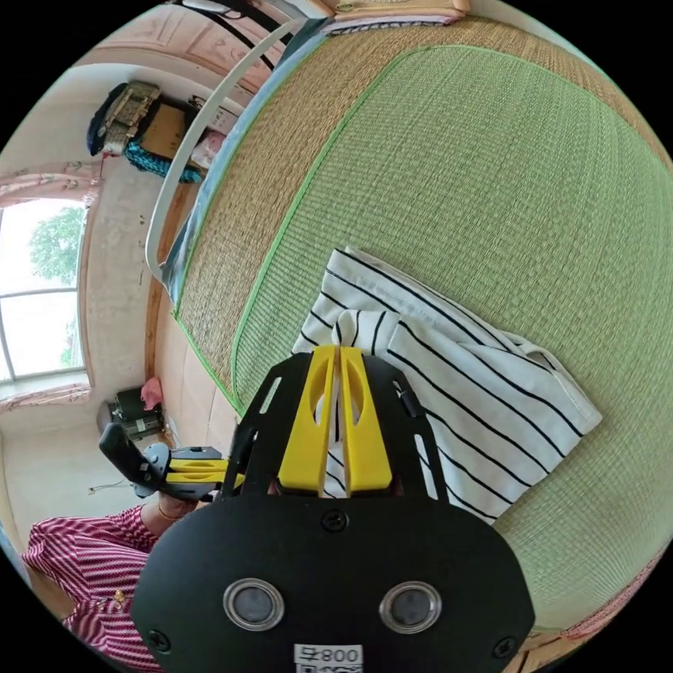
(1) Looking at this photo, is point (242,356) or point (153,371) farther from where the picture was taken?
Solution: point (153,371)
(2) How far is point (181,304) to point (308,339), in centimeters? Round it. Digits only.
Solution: 36
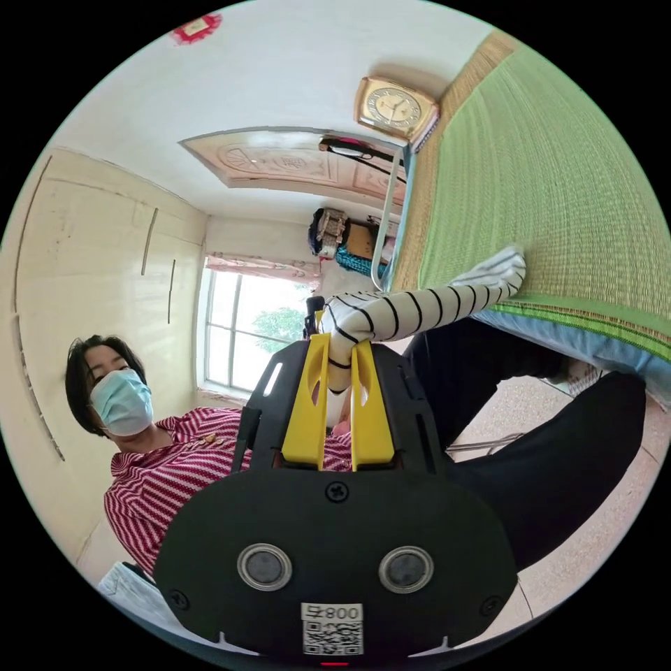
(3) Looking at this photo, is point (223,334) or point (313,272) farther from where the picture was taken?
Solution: point (223,334)
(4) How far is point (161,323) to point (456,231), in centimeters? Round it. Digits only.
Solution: 292
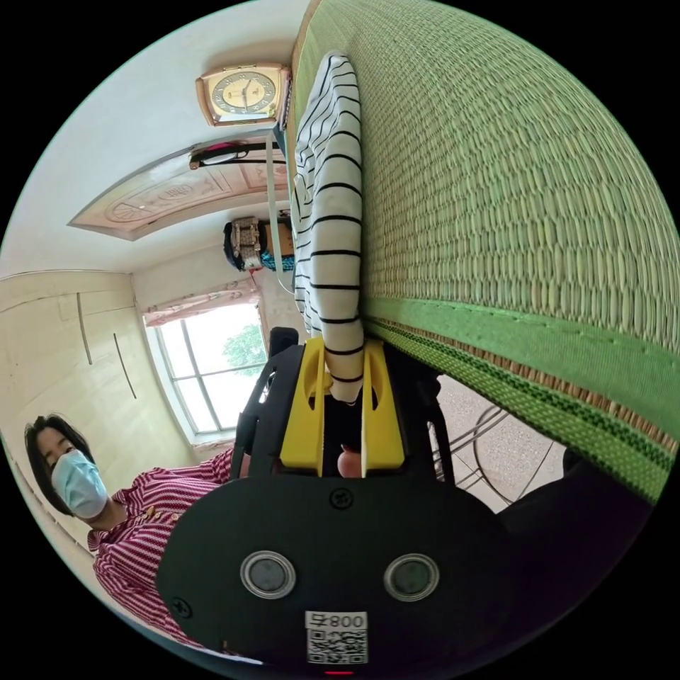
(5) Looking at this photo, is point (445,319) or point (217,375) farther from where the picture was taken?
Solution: point (217,375)
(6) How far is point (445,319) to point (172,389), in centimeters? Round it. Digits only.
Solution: 361
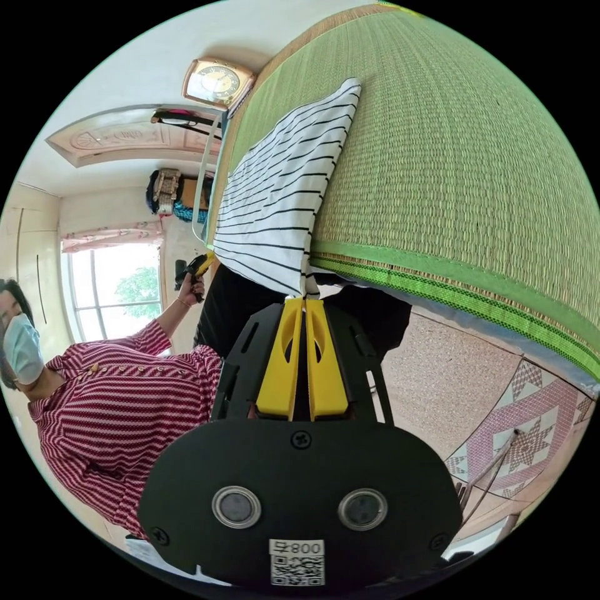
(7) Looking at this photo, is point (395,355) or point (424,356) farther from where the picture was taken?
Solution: point (395,355)
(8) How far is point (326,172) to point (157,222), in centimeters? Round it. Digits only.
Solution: 269
